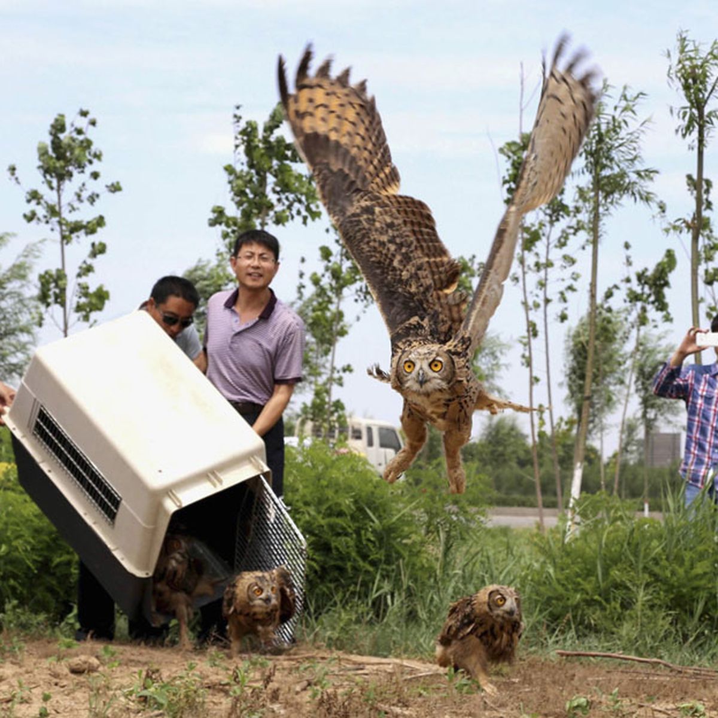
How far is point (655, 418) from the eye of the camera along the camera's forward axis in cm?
1964

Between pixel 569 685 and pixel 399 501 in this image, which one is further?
pixel 399 501

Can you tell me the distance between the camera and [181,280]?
211 inches

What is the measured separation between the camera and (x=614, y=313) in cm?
1271

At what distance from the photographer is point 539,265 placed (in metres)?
10.8

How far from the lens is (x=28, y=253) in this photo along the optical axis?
803 inches

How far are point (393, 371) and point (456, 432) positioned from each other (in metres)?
0.24

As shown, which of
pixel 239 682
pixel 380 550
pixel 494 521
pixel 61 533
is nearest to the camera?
pixel 239 682

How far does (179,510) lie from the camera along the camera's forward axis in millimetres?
5133

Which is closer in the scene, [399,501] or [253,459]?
[253,459]

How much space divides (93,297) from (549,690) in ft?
25.2

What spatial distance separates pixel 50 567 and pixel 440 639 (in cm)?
239

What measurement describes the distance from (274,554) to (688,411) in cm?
222

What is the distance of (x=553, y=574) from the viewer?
6.03 meters

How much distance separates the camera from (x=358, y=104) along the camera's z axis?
4562mm

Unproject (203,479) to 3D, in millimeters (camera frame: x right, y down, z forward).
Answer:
(-598, 463, 4590)

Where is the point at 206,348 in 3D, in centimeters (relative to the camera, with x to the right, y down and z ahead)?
(-70, -5, 547)

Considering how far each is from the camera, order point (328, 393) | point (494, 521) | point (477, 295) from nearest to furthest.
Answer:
point (477, 295) < point (328, 393) < point (494, 521)

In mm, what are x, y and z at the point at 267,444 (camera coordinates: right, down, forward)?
(-411, 385, 5355)

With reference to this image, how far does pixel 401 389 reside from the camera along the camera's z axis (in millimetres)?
3129

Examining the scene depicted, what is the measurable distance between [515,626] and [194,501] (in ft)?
4.28

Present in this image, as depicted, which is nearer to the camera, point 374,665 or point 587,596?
point 374,665

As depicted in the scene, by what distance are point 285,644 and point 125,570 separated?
34.2 inches
